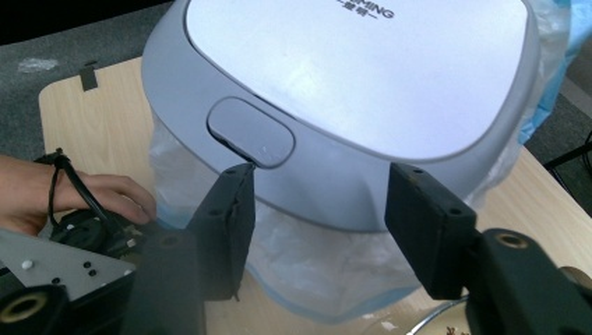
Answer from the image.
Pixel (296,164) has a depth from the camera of 0.12 metres.
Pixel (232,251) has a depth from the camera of 0.07 metres.
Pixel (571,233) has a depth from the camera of 0.37 metres.
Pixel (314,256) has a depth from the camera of 0.14 metres.
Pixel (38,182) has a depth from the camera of 0.26 metres.
